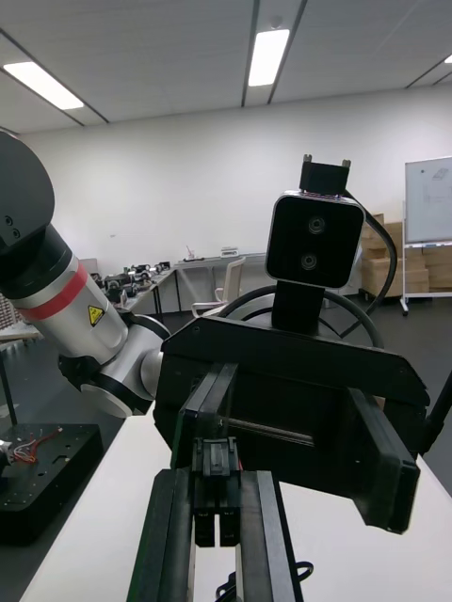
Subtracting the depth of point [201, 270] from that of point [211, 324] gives -4.8 metres.
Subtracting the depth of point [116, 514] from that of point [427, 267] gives 3.5 metres.
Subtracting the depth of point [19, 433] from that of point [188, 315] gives 2.8 metres.
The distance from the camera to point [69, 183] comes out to 5.0 metres.
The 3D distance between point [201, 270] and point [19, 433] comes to 3.2 metres.
